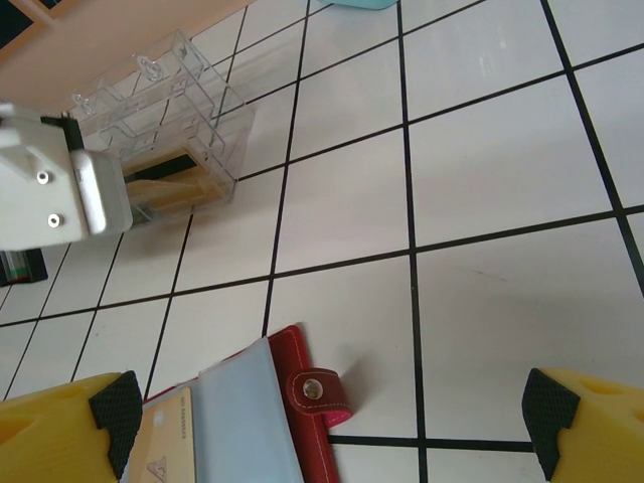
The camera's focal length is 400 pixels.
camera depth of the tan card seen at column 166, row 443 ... 9.4in
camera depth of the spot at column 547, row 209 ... 7.9in
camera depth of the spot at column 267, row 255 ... 11.2in
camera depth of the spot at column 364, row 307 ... 9.0in
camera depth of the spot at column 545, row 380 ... 3.3in
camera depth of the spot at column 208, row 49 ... 19.9in
